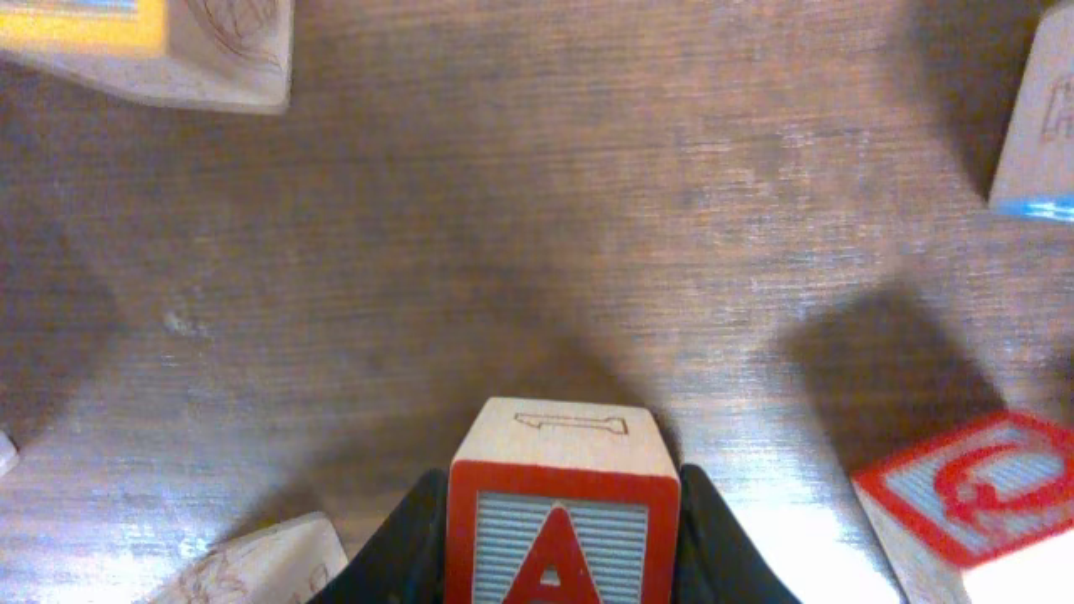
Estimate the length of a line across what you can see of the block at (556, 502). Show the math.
Real size ≈ 3.0 cm
Opposite edges: (449, 499), (679, 506)
Size in the image = √((679 − 449)² + (506 − 499)²) = 230 px
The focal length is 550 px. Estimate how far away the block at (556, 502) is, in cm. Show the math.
Depth = focal length × real size / size in the image = 550 × 3.0 / 230 = 7.2 cm
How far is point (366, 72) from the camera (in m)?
0.100
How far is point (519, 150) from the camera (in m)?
0.099
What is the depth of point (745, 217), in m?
0.097
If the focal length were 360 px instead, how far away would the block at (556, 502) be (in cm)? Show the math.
Depth = focal length × real size / size in the image = 360 × 3.0 / 230 = 4.7 cm
